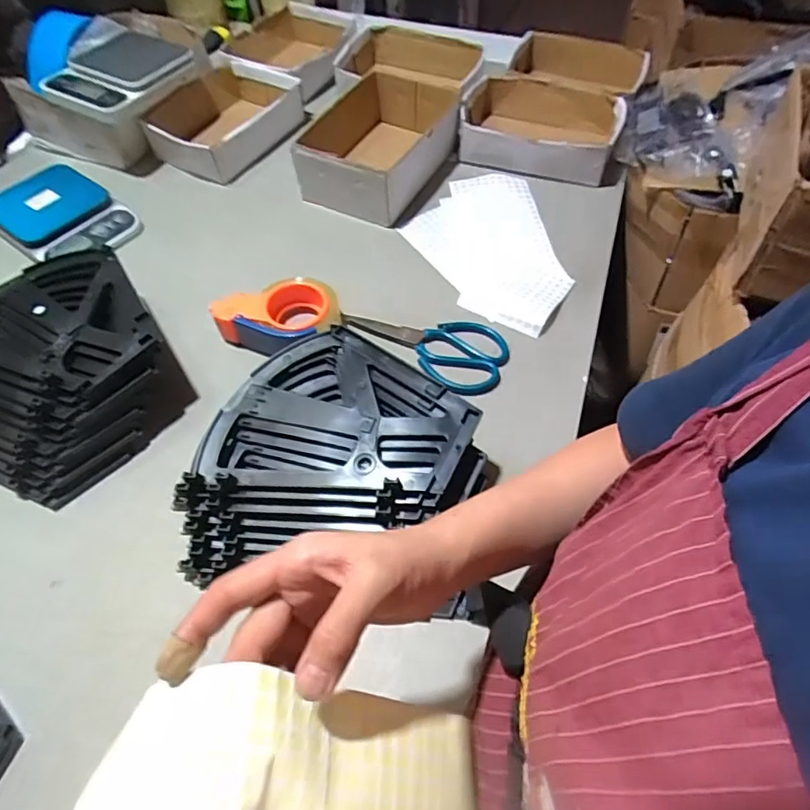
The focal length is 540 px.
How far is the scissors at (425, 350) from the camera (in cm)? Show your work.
Opposite edges: (343, 314), (494, 390)
True span across the view ≈ 21.3 cm
Span in the image = sqrt((494 - 343)^2 + (390 - 314)^2) = 169 px
Distance from the camera = focal length * true span / span in the image = 540 * 21.3 / 169 = 68.1 cm
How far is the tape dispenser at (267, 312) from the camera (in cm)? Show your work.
Opposite edges: (219, 333), (338, 302)
True span across the view ≈ 15.5 cm
Span in the image = sqrt((338 - 219)^2 + (333 - 302)^2) = 123 px
Distance from the camera = focal length * true span / span in the image = 540 * 15.5 / 123 = 68.0 cm
